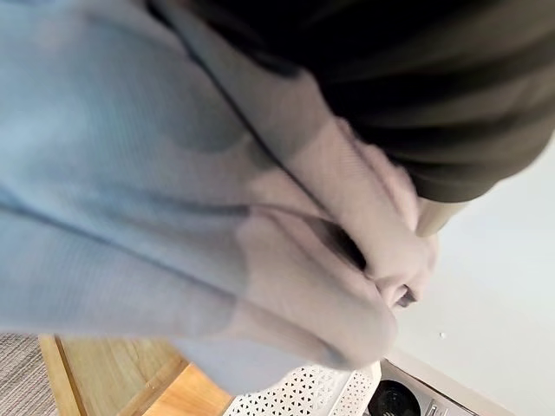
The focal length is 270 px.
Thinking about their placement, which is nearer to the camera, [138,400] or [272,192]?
[272,192]

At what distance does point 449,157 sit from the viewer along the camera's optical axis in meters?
0.069

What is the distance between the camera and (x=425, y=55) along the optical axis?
52 millimetres

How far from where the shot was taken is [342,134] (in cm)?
6.5

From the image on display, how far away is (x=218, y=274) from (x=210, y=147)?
0.096 feet

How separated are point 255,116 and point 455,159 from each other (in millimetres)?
52

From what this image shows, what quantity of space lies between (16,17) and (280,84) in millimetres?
48

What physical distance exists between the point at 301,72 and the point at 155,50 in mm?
29

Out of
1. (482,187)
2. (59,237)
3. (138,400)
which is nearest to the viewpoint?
(59,237)

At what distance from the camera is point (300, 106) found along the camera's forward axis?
61 millimetres

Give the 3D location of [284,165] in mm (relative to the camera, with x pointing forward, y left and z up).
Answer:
(66, 0, 14)

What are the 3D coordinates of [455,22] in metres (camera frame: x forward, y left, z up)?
(0.047, -0.030, 0.035)

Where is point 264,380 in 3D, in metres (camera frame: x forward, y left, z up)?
(0.089, 0.006, -0.051)

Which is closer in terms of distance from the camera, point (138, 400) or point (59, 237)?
point (59, 237)

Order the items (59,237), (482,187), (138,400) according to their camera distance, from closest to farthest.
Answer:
(59,237) → (482,187) → (138,400)

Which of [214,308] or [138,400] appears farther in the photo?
[138,400]

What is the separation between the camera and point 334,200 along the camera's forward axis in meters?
0.069

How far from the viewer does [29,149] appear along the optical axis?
51mm

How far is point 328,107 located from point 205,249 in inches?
1.73

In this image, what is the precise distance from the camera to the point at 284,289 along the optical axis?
0.231 feet

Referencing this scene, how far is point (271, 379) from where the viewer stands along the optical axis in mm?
89

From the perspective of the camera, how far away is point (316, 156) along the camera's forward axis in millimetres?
65

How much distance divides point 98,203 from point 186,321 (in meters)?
0.032
